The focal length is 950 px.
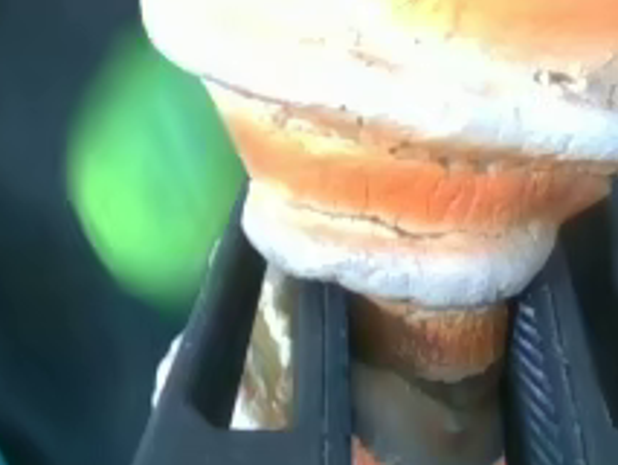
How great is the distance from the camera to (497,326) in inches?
3.83

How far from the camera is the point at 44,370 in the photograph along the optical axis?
0.31 meters

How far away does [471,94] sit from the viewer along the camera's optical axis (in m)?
0.08

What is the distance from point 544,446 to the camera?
0.09 m

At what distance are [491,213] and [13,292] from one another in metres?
0.25

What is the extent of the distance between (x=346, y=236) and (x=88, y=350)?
23.0 centimetres

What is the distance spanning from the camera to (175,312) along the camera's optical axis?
0.29m

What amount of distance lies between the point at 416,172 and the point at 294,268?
1.7cm

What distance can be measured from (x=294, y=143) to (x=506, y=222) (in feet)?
0.07

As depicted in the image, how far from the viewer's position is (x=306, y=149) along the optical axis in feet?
0.28

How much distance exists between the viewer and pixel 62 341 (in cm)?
30.5

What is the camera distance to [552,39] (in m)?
0.08

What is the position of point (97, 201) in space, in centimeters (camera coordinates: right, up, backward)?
(-4.9, 0.7, -22.1)

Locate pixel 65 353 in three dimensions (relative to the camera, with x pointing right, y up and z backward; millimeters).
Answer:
(-77, -38, -306)

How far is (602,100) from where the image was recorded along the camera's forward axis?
0.262 feet

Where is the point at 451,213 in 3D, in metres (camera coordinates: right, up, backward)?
(0.013, 0.002, -0.085)
